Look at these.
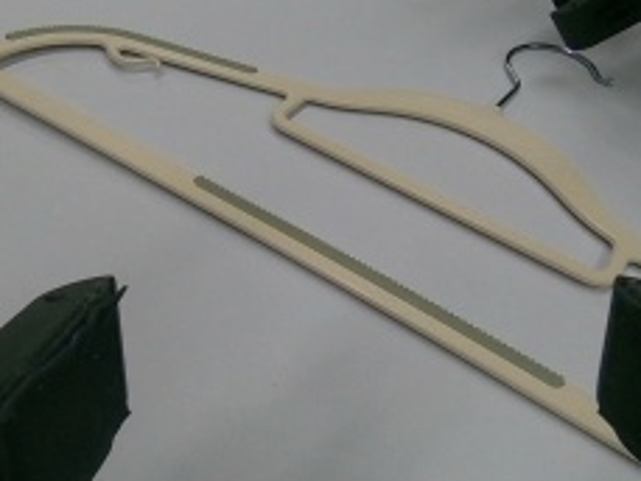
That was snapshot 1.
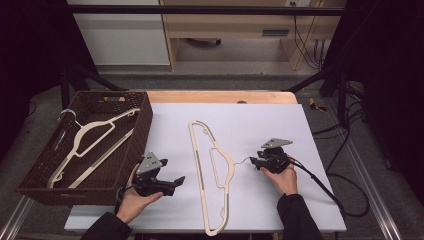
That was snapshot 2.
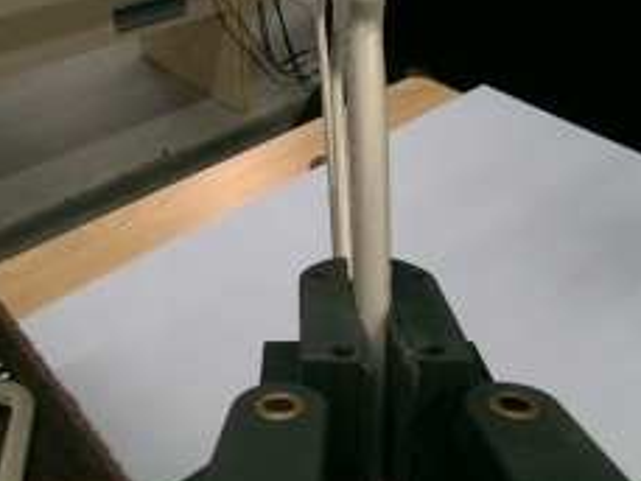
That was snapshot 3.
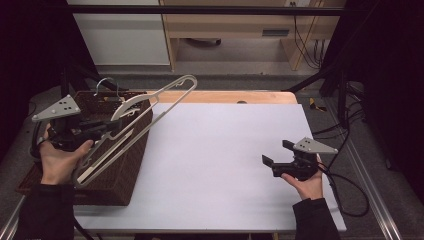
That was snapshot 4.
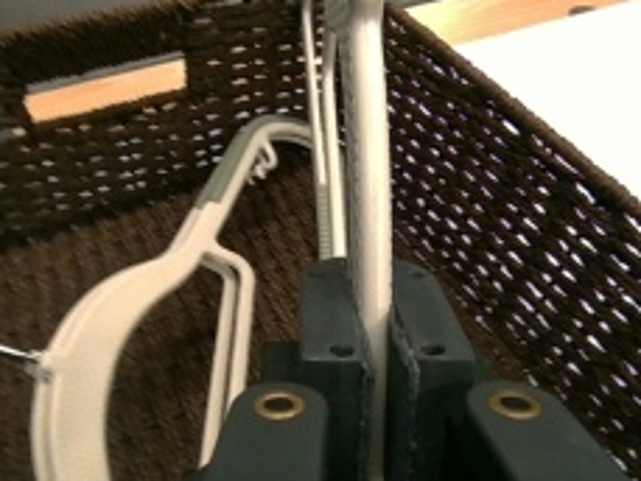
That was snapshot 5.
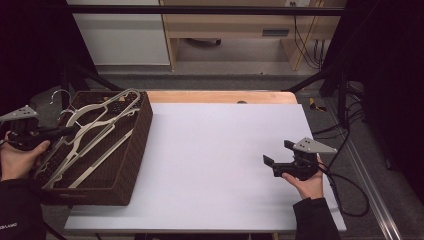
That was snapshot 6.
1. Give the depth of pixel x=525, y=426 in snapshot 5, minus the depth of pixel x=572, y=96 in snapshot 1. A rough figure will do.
-0.23m
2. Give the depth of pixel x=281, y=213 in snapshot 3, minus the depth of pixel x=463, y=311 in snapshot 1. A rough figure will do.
0.35m
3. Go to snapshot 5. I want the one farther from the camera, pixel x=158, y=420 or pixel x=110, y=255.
pixel x=110, y=255
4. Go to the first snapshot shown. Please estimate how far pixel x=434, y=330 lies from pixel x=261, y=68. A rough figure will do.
0.16m
